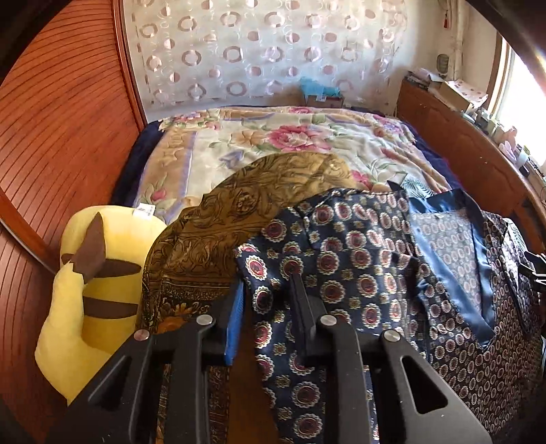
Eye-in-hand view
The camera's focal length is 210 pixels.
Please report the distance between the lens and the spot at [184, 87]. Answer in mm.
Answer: roughly 1382 mm
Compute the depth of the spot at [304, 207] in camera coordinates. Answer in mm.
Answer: roughly 139 mm
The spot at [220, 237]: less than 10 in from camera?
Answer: yes
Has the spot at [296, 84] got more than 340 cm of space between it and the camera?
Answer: no
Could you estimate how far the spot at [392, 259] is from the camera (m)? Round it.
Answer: roughly 0.14 m
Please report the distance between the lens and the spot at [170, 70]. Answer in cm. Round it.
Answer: roughly 123 cm
